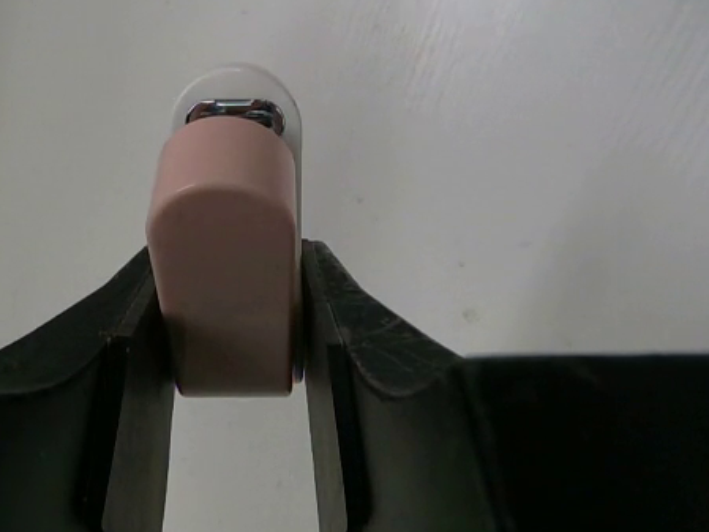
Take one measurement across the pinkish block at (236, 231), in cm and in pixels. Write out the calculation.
Real span ~ 2.2 cm
Edges: (146, 231), (300, 231)
Span in pixels = 300 - 146 = 154 px
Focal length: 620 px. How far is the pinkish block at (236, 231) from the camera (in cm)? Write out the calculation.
Depth = focal length * real span / span in pixels = 620 * 2.2 / 154 = 8.9 cm
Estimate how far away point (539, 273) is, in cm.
29.5
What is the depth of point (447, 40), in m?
0.307
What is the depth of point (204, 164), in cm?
8.5
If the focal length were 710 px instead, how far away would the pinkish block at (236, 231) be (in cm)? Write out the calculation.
Depth = focal length * real span / span in pixels = 710 * 2.2 / 154 = 10.1 cm
